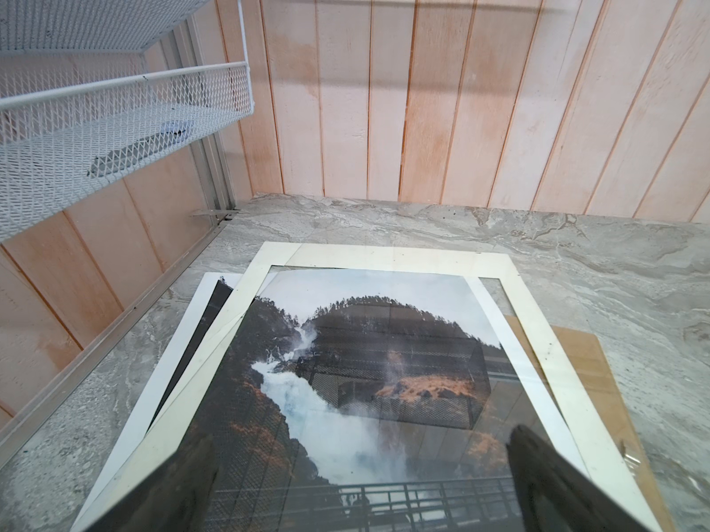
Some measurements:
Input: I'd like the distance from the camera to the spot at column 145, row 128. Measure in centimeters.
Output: 23.1 cm
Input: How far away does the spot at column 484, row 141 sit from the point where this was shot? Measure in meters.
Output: 0.419 m
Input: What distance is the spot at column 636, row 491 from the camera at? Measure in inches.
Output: 6.7 in
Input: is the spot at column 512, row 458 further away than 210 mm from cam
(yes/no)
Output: No
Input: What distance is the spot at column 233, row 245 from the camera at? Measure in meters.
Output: 0.379 m
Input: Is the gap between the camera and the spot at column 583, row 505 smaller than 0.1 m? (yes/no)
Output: Yes
